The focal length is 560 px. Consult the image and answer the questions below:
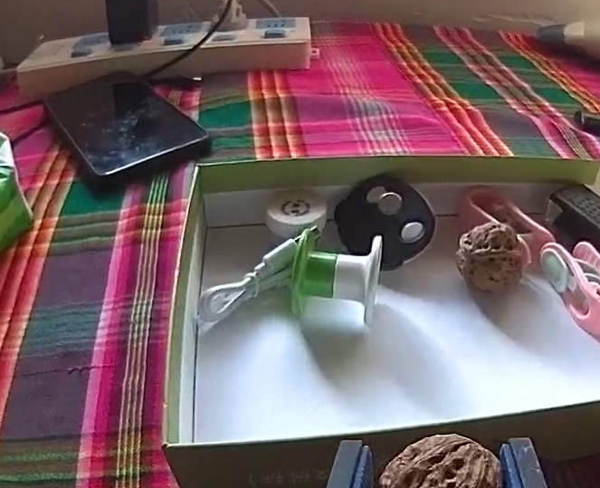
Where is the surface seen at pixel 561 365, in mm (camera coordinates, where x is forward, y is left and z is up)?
(197, -101, -47)

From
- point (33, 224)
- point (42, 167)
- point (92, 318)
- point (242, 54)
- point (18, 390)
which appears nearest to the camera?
point (18, 390)

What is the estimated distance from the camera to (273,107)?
0.375 m

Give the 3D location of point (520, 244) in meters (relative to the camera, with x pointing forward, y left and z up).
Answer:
(0.229, -0.095, 0.001)

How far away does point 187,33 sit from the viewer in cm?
45.2

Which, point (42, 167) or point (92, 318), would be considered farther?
point (42, 167)

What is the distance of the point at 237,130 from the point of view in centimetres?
35.2

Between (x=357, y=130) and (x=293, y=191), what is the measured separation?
0.112 meters

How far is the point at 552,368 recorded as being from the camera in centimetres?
19.5

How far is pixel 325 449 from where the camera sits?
13.9 cm

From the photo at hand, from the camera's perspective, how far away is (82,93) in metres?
0.395

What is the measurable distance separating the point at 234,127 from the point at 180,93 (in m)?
0.079

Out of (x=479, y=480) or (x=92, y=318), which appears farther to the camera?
(x=92, y=318)

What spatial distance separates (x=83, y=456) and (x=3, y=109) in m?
0.355

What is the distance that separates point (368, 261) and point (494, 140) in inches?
7.68

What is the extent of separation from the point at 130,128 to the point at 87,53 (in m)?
0.142

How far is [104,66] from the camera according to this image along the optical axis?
0.426 meters

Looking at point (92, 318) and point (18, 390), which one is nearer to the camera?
point (18, 390)

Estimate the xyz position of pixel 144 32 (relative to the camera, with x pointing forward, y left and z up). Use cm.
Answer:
(43.9, 13.8, 17.9)

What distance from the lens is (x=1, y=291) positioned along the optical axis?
0.797 feet

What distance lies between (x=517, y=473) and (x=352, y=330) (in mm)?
123

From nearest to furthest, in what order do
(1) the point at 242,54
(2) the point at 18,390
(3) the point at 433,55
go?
(2) the point at 18,390 < (1) the point at 242,54 < (3) the point at 433,55

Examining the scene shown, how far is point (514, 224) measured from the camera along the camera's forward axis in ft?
0.818
